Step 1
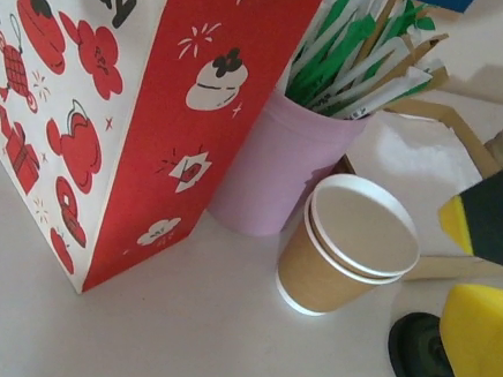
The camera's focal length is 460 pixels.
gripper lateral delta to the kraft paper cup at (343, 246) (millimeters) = right: 93
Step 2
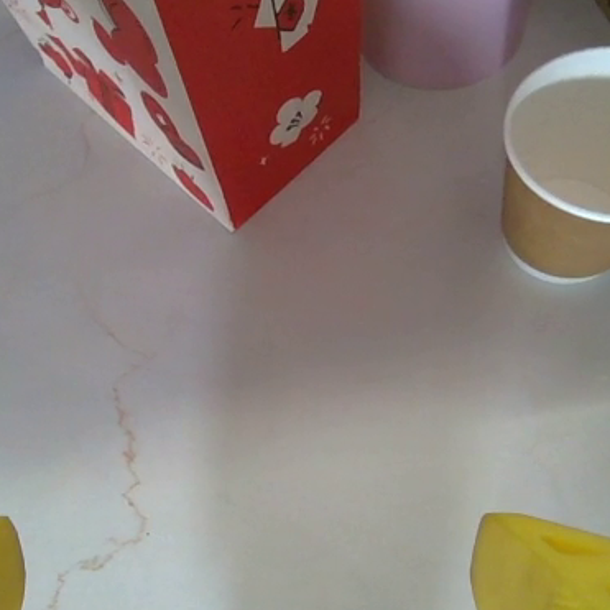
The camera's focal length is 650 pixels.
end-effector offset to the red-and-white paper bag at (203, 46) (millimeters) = left: 17; up: 54; forward: 214
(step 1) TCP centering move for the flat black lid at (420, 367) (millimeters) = right: 174; down: 256
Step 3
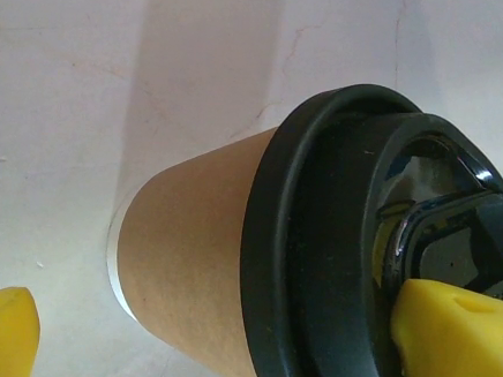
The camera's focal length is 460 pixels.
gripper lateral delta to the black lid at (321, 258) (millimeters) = right: 20
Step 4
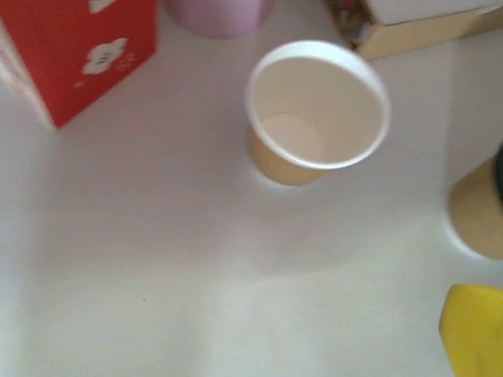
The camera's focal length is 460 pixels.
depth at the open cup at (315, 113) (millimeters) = 350
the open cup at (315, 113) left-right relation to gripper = right
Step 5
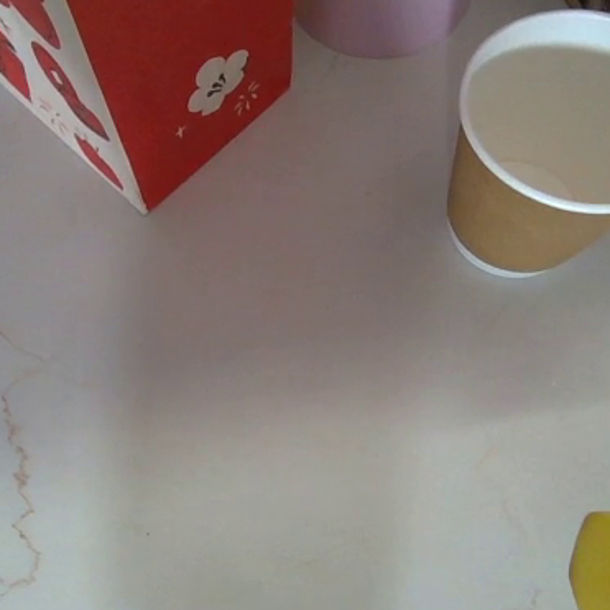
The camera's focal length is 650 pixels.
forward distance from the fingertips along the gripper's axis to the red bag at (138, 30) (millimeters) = 186
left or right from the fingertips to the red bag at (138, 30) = left
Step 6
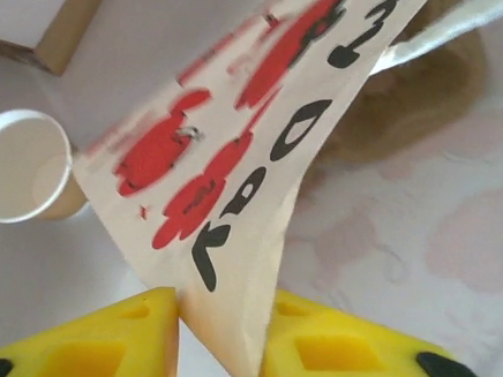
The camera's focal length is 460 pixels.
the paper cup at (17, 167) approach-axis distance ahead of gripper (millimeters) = 278
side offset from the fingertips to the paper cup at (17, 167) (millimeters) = left: 169
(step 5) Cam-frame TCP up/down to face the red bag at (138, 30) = up
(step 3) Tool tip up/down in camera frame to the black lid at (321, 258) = up
